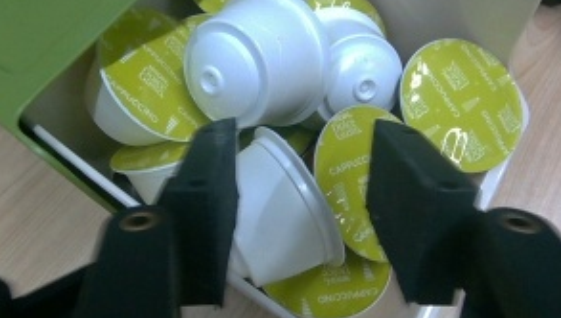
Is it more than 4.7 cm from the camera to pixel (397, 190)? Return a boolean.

True

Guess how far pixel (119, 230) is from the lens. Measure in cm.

Looks like 6.7 cm.

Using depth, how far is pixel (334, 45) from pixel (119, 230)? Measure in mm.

Around 108 mm, point to point.

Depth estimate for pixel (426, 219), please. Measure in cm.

Around 7.6 cm.

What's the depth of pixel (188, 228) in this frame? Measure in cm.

7.6 cm or so.

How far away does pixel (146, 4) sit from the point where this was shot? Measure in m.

It's about 0.160 m away.

